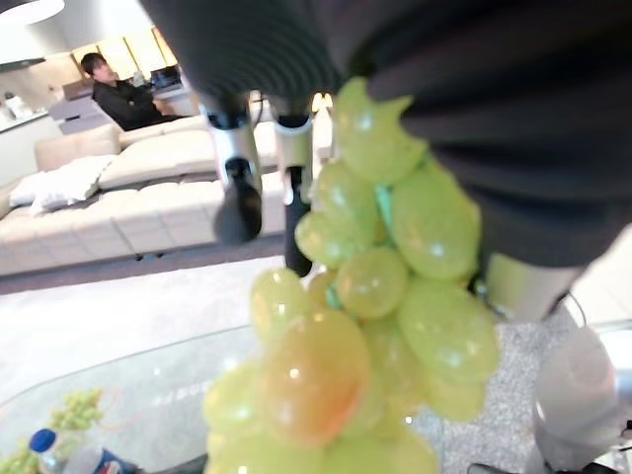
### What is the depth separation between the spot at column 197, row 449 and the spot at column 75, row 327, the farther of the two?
~851mm

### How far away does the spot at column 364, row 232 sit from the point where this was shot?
~89mm

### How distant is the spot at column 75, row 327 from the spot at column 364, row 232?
~1857mm

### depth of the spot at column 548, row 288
~72mm

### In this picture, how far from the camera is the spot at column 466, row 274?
~81mm

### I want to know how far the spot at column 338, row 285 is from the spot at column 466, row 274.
~34mm

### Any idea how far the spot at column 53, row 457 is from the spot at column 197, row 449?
~234mm

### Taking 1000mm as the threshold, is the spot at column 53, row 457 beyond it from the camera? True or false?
false

